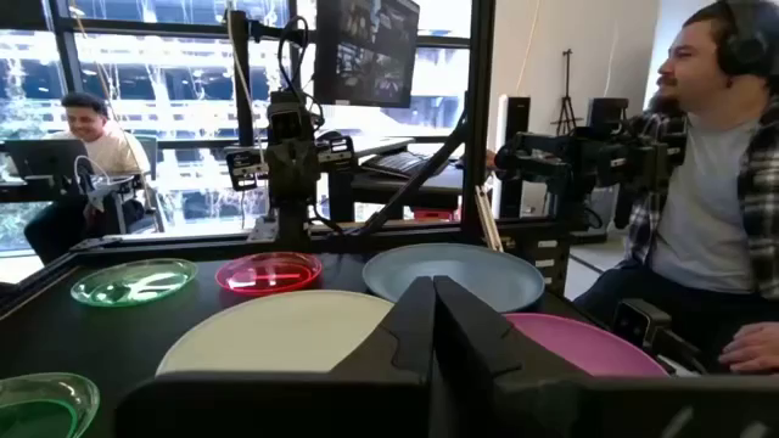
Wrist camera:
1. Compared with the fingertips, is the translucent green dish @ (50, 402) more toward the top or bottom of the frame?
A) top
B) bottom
B
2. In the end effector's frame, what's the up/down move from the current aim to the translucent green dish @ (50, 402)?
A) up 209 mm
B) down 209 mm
B
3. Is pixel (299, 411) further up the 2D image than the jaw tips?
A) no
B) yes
A
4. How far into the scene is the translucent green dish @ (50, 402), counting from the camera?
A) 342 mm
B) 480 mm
A
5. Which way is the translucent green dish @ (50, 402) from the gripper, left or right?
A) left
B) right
A
